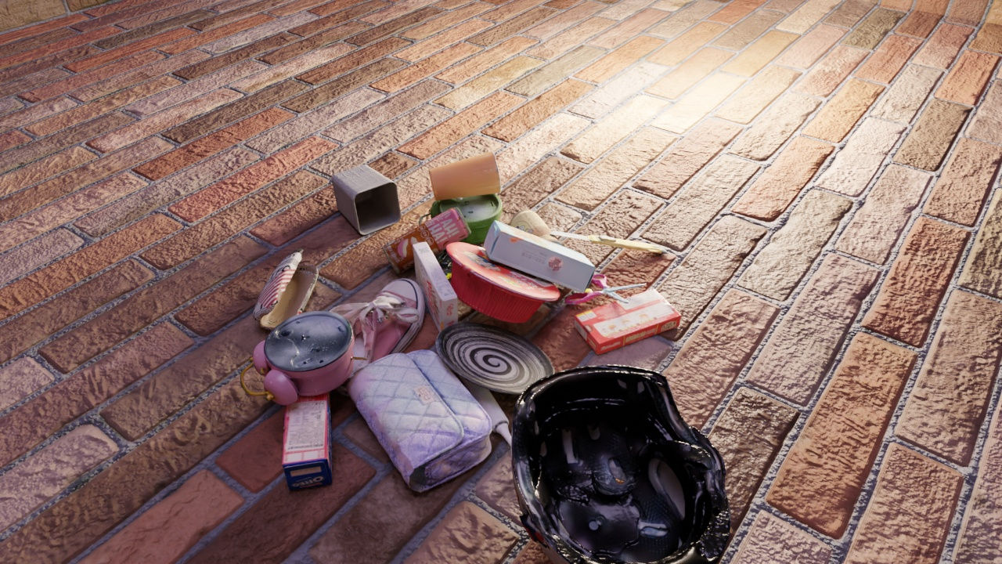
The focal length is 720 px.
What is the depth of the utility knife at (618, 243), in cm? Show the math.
Edges: (550, 232), (671, 250)
Physical span across the line of sight ≈ 21.4 cm
Apparent span = sqrt((671 - 550)^2 + (250 - 232)^2) = 122 px
Depth = focal length * physical span / apparent span = 720 * 21.4 / 122 = 126.3 cm
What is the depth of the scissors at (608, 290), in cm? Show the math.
Edges: (564, 301), (645, 283)
Physical span across the line of sight ≈ 13.6 cm
Apparent span = sqrt((645 - 564)^2 + (301 - 283)^2) = 83 px
Depth = focal length * physical span / apparent span = 720 * 13.6 / 83 = 118.0 cm
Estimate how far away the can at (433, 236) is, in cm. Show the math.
Edges: (388, 261), (464, 219)
Physical span across the line of sight ≈ 14.9 cm
Apparent span = sqrt((464 - 388)^2 + (261 - 219)^2) = 87 px
Depth = focal length * physical span / apparent span = 720 * 14.9 / 87 = 123.3 cm
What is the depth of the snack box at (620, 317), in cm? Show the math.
Edges: (582, 336), (671, 305)
Physical span across the line of sight ≈ 14.8 cm
Apparent span = sqrt((671 - 582)^2 + (336 - 305)^2) = 94 px
Depth = focal length * physical span / apparent span = 720 * 14.8 / 94 = 113.4 cm
